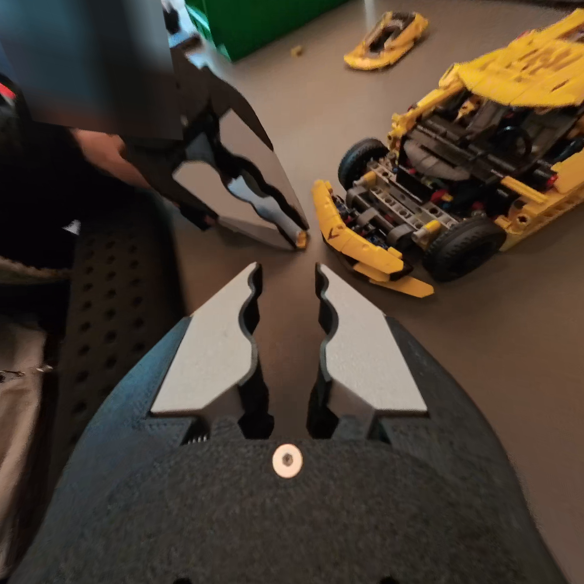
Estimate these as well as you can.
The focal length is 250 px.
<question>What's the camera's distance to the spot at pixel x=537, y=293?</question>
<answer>I'd say 14.9 cm.</answer>
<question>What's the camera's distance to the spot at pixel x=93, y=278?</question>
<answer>I'd say 22.5 cm.</answer>
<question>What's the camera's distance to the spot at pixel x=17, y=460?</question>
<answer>I'd say 19.7 cm.</answer>
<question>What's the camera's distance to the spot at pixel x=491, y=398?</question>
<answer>I'd say 13.1 cm.</answer>
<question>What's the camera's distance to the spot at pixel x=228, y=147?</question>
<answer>I'd say 18.0 cm.</answer>
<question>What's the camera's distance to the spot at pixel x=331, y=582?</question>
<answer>I'd say 3.6 cm.</answer>
